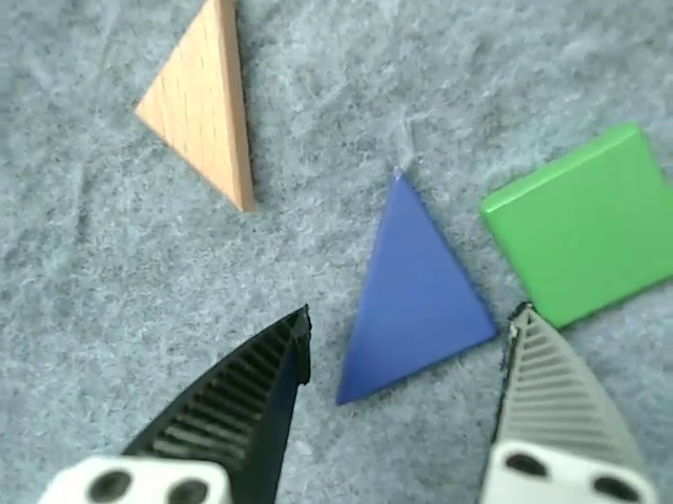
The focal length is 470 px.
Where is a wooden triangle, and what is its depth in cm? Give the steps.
Pixel: (205, 110)
Opposite edges: (136, 114), (243, 104)
Size in pixels = sqrt((243 - 136)**2 + (114 - 104)**2) = 107 px
Physical size ~ 2.4 cm
Depth = focal length * physical size / size in pixels = 470 * 2.4 / 107 = 10.5 cm
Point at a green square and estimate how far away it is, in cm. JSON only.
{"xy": [584, 236], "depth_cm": 10.3}
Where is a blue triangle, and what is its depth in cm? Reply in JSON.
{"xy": [415, 305], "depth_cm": 11.7}
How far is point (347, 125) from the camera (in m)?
0.11
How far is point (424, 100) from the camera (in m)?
0.10
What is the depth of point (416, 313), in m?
0.12
